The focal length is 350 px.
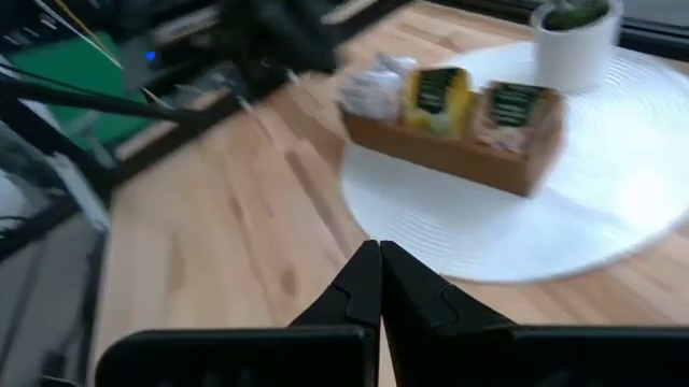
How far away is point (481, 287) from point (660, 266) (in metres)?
0.124

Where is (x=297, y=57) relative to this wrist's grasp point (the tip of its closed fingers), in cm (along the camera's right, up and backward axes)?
(-4.7, 11.5, -13.4)

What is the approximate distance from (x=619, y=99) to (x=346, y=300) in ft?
1.379

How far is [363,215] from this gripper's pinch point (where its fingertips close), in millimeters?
282

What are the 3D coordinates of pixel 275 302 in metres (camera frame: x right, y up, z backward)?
(-0.077, -0.112, -0.361)

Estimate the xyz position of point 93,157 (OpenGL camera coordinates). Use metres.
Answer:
(-0.479, 0.070, -0.644)

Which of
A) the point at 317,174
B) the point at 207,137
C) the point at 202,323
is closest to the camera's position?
the point at 202,323

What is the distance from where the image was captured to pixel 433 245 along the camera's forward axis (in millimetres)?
333

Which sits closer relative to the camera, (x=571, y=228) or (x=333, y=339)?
(x=333, y=339)

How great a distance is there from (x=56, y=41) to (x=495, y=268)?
354.8cm

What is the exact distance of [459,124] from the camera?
354mm

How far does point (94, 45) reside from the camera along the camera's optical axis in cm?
267.0

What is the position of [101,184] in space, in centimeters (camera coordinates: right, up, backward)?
(-47.0, 2.0, -65.5)

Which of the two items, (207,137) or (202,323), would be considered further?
(207,137)

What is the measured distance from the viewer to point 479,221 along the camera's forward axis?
1.082ft

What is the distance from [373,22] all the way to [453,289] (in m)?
0.753

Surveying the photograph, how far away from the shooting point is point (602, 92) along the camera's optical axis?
37.1cm

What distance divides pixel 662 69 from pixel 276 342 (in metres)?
0.490

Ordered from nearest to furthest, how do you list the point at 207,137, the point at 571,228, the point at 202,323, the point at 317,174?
1. the point at 571,228
2. the point at 202,323
3. the point at 317,174
4. the point at 207,137

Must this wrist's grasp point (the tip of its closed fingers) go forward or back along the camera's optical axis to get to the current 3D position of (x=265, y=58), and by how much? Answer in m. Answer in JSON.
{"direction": "forward", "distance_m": 0.154}

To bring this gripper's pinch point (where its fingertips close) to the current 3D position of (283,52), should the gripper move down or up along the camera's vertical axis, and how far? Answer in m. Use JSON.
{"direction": "up", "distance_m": 0.120}

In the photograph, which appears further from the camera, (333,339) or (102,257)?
(102,257)

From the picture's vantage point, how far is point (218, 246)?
1.487ft

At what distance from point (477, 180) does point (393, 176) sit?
3.79 inches

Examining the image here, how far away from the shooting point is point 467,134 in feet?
1.155

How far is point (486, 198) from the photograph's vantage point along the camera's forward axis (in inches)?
13.53

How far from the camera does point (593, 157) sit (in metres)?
0.326
